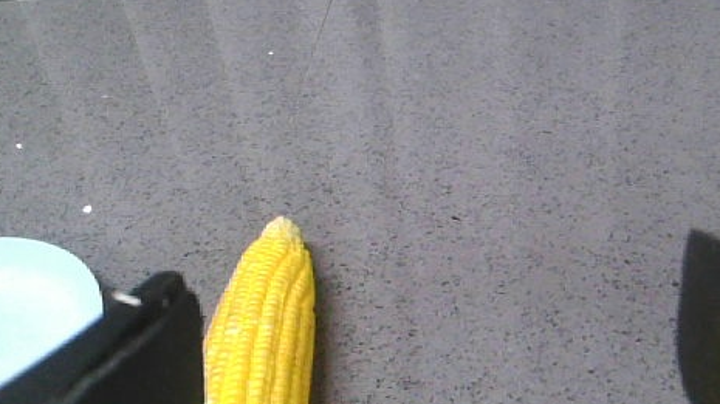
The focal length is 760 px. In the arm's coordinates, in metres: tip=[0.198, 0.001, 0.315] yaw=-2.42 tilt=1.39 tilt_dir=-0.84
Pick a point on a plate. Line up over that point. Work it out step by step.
Plate: at (17, 296)
Where the gripper would land: below the image
Gap right in the image: about -0.246 m
Gap up in the image: about 0.220 m
Image right, in the arm's axes = (cos(yaw), sin(yaw)) = (cos(-2.42), sin(-2.42)) = (-0.751, -0.661)
Image up, in the arm's axes = (-sin(yaw), cos(yaw)) = (0.661, -0.751)
Move = gap right * image right + gap up * image up = -0.246 * (-0.751, -0.661) + 0.220 * (0.661, -0.751) = (0.330, -0.003) m
Goal = tip + move = (0.198, 0.001) + (0.330, -0.003) = (0.528, -0.002) m
Distance to move = sqrt(0.330^2 + (-0.003)^2) = 0.330 m
Lined up to begin with (within 0.02 m)? 0.330 >= 0.02, so no
